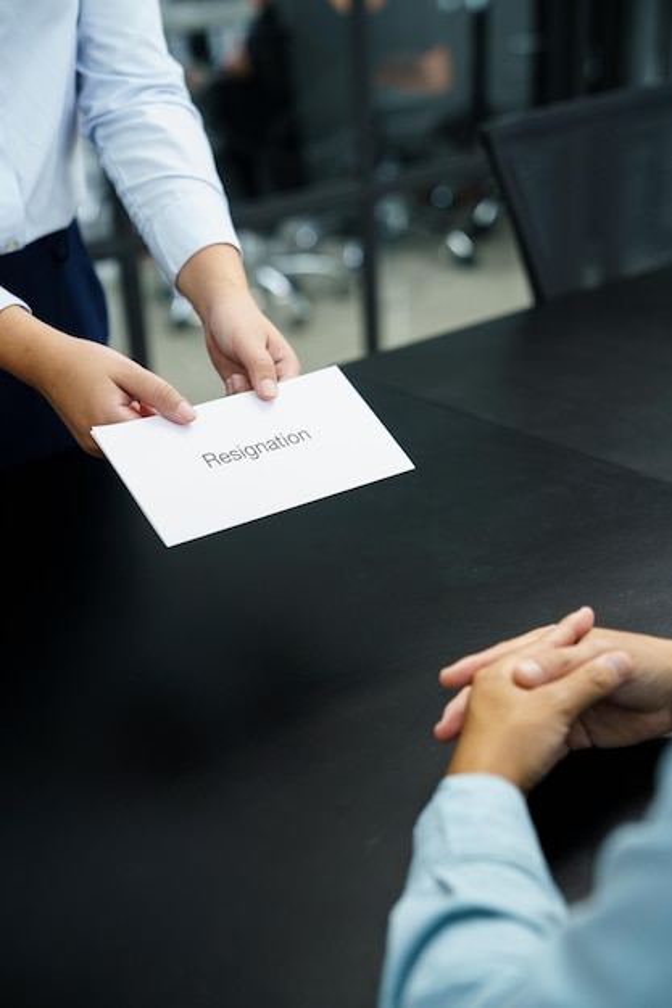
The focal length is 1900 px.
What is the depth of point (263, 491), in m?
1.731
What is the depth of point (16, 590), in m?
1.826
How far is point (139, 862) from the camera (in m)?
1.482
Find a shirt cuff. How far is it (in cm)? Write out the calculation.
Location: (477, 825)
Endpoints: (419, 817), (535, 833)
Apparent size = √((535 − 419)² + (833 − 817)²) = 117 px
True size ≈ 8.5 cm
Distance = focal length × true size ÷ apparent size = 1900 × 8.5 ÷ 117 = 138.0 cm
